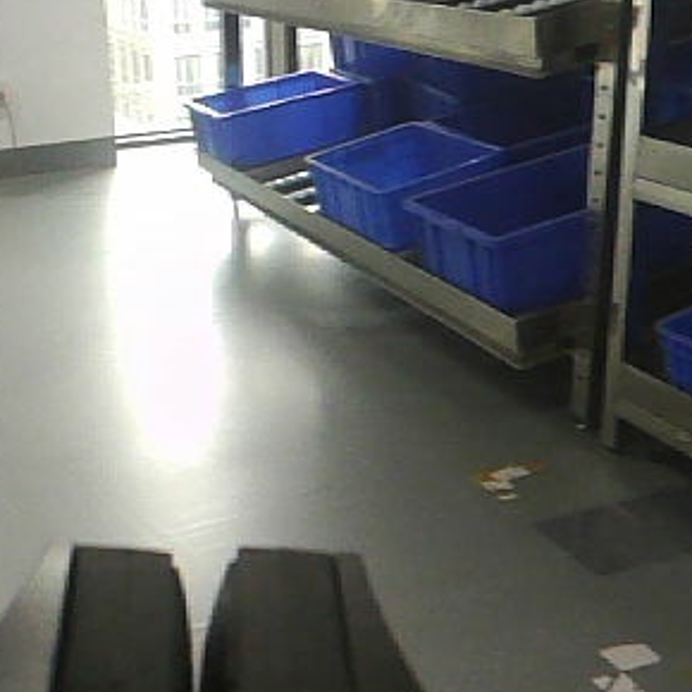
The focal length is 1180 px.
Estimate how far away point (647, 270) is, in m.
1.997
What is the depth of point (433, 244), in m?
2.313
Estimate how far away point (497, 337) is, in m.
2.175
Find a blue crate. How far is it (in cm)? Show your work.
Location: (449, 158)
Edges: (325, 214), (499, 154)
Span in pixels = sqrt((499 - 325)^2 + (214 - 154)^2) = 184 px
True span ≈ 42.3 cm
Distance = focal length * true span / span in pixels = 1180 * 42.3 / 184 = 271.3 cm
